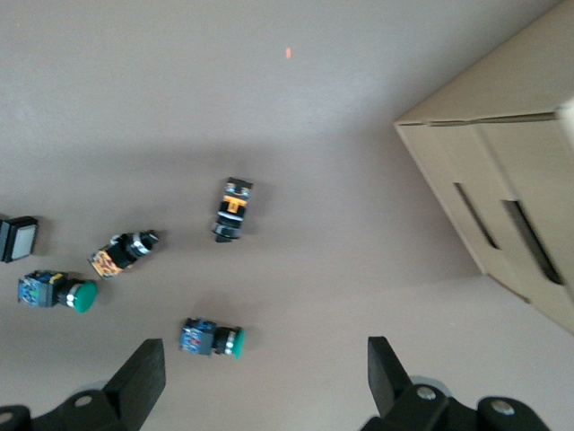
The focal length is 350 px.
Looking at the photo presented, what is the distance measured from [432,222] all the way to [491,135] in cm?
22.2

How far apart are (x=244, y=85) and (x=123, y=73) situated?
0.14 metres

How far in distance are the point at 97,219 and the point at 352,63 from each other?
35.6 cm

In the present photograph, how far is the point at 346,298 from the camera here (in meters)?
0.46

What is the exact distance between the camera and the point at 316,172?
0.42m

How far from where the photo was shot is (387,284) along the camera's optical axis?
46.2 cm

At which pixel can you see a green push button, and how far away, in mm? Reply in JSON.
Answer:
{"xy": [211, 339], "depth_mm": 439}

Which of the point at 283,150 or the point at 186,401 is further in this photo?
the point at 186,401

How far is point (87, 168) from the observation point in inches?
16.06

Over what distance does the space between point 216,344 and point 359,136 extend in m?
0.32

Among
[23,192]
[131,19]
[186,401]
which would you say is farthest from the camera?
[186,401]

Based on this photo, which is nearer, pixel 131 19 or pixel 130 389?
pixel 130 389

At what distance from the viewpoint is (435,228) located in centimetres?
44.7

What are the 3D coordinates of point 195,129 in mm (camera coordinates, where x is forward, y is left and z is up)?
(403, 109, 101)

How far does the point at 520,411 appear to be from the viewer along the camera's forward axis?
9.2 cm

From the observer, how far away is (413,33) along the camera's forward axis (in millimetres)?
389

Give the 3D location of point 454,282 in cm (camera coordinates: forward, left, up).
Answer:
(46.6, -22.3, -8.8)

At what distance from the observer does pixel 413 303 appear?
47.1 centimetres
